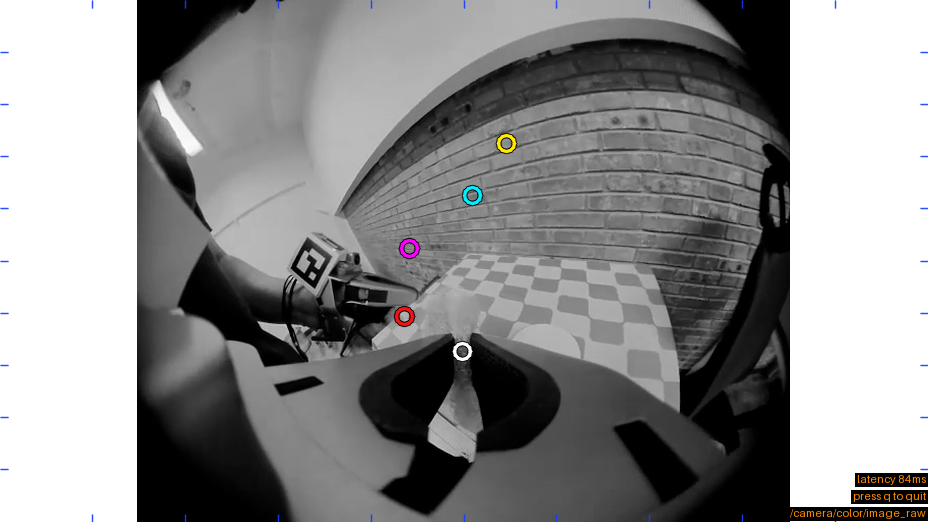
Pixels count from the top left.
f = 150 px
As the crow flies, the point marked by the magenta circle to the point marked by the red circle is 31.5 inches.
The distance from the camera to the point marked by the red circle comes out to 21.1 inches.
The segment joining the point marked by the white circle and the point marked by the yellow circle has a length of 23.6 inches.
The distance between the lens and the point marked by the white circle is 3.1 inches.
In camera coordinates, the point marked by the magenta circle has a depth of 48.8 inches.
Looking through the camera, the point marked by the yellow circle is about 17.3 inches away.
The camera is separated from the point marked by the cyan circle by 25.2 inches.
